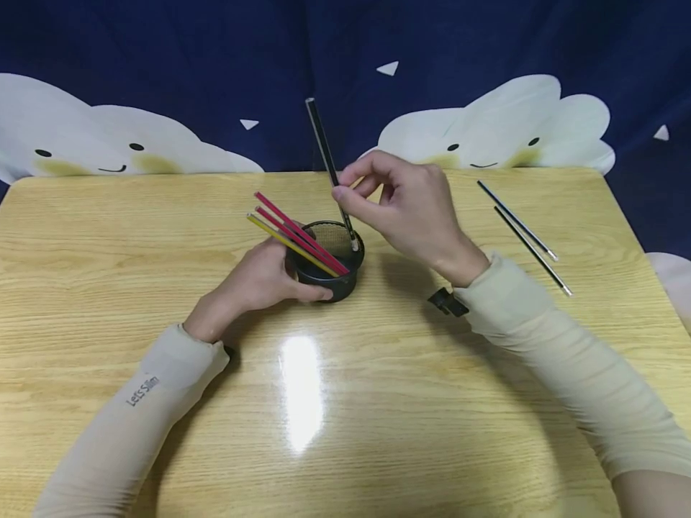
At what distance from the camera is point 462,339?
455mm

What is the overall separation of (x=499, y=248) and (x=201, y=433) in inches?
18.82

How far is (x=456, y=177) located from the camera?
586 mm

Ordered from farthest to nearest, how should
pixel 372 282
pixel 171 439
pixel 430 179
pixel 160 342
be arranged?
pixel 372 282 → pixel 171 439 → pixel 160 342 → pixel 430 179

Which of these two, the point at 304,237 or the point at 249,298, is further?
the point at 304,237

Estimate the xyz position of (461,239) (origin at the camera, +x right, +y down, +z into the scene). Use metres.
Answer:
(0.101, -0.019, 0.300)

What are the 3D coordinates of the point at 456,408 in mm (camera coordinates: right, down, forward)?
(133, 199, 415)

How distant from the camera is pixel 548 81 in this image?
43.2cm

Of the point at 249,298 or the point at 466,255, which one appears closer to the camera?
the point at 466,255

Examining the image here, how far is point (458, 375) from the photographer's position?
17.08 inches

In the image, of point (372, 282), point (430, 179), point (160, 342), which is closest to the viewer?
point (430, 179)

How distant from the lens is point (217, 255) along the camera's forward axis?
50.7 cm

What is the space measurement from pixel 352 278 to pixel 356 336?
87mm

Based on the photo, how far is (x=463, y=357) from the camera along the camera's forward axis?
1.460 feet

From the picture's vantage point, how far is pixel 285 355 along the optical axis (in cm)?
43.8

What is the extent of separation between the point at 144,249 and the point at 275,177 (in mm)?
237

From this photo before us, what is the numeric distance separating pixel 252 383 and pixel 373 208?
0.942 ft

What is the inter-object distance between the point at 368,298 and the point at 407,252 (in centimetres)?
19.9

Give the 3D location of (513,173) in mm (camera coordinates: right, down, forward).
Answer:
(290, -165, 599)

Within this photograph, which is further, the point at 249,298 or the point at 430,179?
the point at 249,298

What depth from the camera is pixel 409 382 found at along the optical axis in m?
0.428

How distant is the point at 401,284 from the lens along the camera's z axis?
494mm

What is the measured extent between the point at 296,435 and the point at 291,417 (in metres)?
0.022
